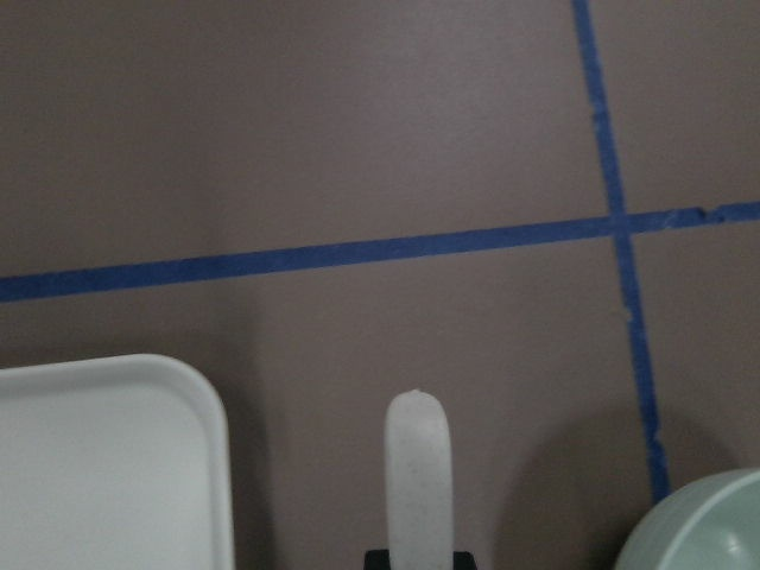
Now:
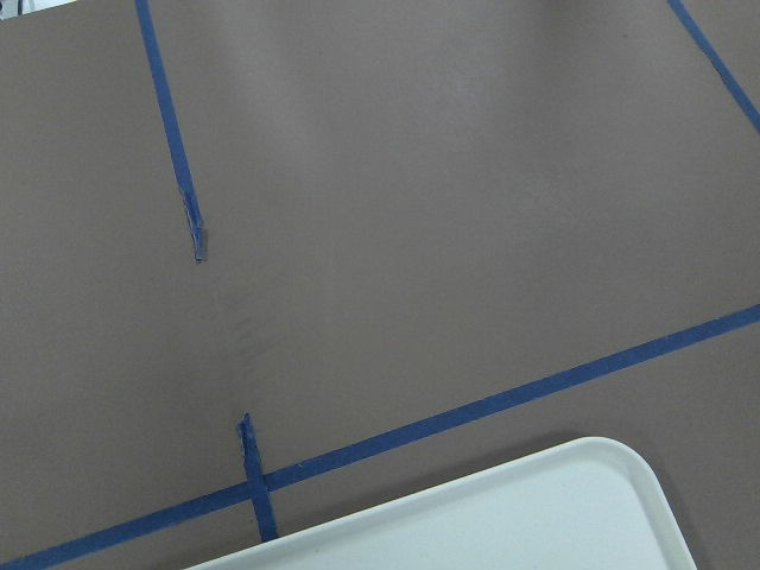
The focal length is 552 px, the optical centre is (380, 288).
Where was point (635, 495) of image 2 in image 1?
[209, 442]
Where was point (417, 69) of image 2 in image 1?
out of view
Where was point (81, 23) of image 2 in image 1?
out of view
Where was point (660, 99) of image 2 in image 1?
out of view
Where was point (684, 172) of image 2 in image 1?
[446, 33]
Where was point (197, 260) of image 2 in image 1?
out of view
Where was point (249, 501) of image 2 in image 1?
out of view
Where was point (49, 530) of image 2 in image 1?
out of view
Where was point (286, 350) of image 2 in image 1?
out of view
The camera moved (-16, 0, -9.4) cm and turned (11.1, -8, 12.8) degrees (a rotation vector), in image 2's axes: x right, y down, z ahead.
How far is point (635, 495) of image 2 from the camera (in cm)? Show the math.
In image 1: (209, 442)
Lens distortion: small
Without the rotation = (209, 442) rotated by (-11.1, 8, -12.8) degrees = (332, 587)
Parallax in x = 332 - 635 = -303 px
Pixels from centre = 332 - 380 = -48 px
Depth = (focal length * move right - pixels from centre * move ahead) / parallax = (552 * (-16) - (-48) * (-9.4)) / (-303) = (-8832 - 451.2) / (-303) = -9283.2 / (-303) = 30.6 cm
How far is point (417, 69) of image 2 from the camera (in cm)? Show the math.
In image 1: out of view, so can't triangulate
Depth ~ 41.1 cm
